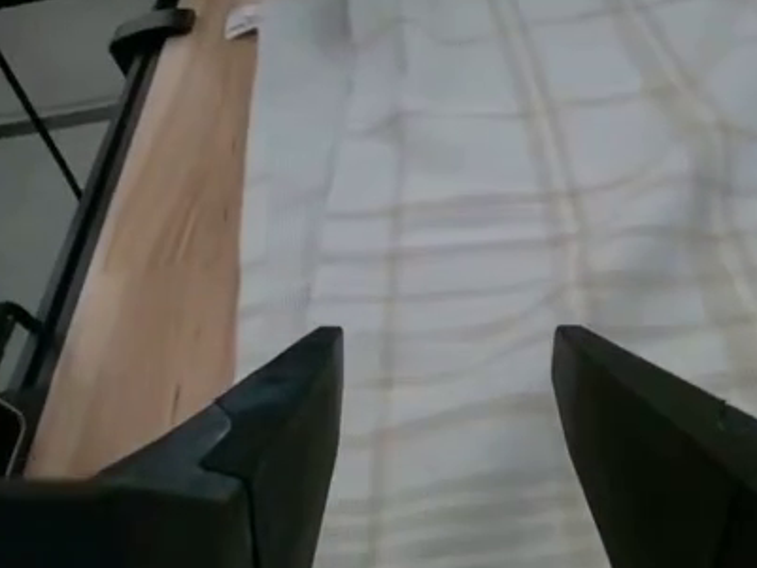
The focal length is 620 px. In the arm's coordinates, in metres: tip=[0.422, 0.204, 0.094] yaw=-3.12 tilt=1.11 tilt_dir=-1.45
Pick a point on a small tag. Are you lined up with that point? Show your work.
Small tag: pixel (244, 17)
Spot straight below the gripper: (498, 535)
Error right in the image ≈ -0.132 m
Error up in the image ≈ 0.341 m
Image right, in the arm's axes = (cos(yaw), sin(yaw)) = (cos(-3.12), sin(-3.12)) = (-1.000, -0.022)
Image up, in the arm's axes = (-sin(yaw), cos(yaw)) = (0.022, -1.000)
Move = error right * image right + error up * image up = -0.132 * (-1.000, -0.022) + 0.341 * (0.022, -1.000) = (0.140, -0.338) m
Goal = tip + move = (0.422, 0.204) + (0.140, -0.338) = (0.562, -0.134) m
Length of the move = sqrt(0.140^2 + (-0.338)^2) = 0.366 m
Lined up (within 0.02 m)? 0.366 >= 0.02, so no
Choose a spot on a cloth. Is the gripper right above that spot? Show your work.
Cloth: pixel (631, 125)
Spot straight below the gripper: (498, 535)
Error right in the image ≈ 0.081 m
Error up in the image ≈ 0.174 m
Image right, in the arm's axes = (cos(yaw), sin(yaw)) = (cos(-3.12), sin(-3.12)) = (-1.000, -0.022)
Image up, in the arm's axes = (-sin(yaw), cos(yaw)) = (0.022, -1.000)
Move = error right * image right + error up * image up = 0.081 * (-1.000, -0.022) + 0.174 * (0.022, -1.000) = (-0.077, -0.176) m
Goal = tip + move = (0.422, 0.204) + (-0.077, -0.176) = (0.345, 0.028) m
Length of the move = sqrt((-0.077)^2 + (-0.176)^2) = 0.192 m
Lined up (within 0.02 m)? 0.192 >= 0.02, so no
